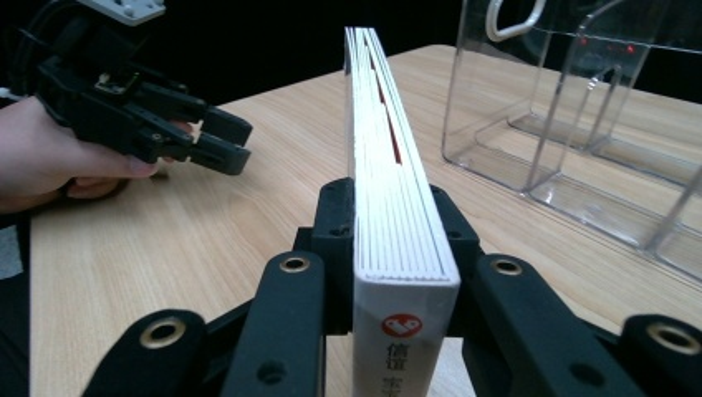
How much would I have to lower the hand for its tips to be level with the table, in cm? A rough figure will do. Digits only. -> 10
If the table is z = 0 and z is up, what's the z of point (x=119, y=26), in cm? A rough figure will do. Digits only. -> 13
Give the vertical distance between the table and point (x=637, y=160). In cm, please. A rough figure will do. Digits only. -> 0
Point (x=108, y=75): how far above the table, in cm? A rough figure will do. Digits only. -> 10
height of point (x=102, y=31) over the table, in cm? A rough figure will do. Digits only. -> 13
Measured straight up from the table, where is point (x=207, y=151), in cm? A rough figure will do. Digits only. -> 4
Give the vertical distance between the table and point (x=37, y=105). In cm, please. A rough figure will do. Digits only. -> 9
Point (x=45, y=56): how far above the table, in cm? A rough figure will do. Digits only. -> 12
